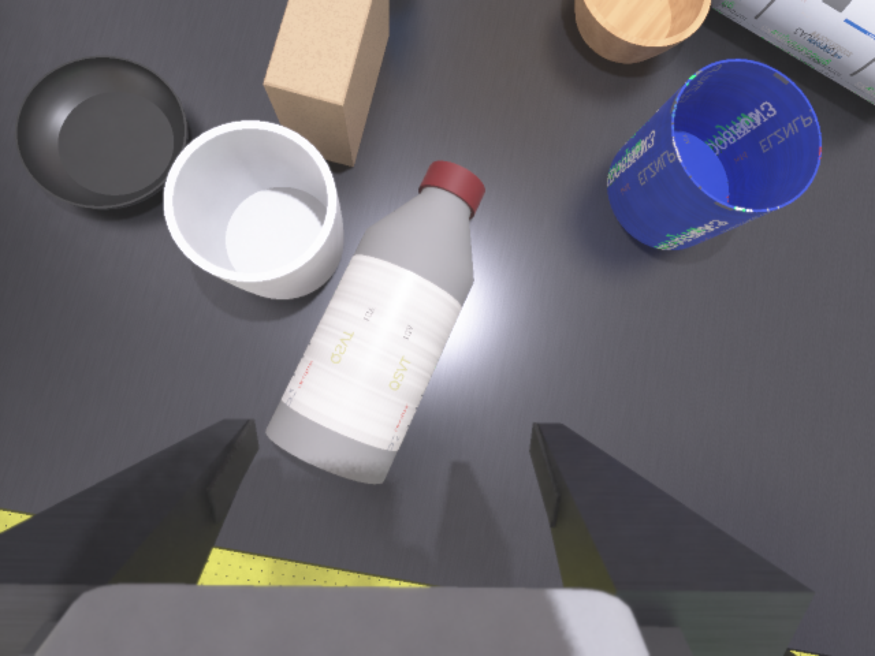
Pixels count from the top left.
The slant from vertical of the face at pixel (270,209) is 90°.
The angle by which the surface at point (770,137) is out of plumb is 0°.
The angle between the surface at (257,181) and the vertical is 4°.
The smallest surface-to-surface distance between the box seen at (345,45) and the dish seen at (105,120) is 1.9 in.
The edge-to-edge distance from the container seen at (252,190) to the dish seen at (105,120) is 1.0 in.
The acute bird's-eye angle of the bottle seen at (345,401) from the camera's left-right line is 65°.
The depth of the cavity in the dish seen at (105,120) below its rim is 0.5 in.
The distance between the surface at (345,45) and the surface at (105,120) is 5.5 in.
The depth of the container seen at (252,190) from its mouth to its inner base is 2.1 in.
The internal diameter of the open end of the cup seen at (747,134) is 2.8 in.
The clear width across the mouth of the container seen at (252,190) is 2.4 in.
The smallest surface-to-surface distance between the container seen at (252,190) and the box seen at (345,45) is 0.6 in.
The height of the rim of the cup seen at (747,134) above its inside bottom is 2.2 in.
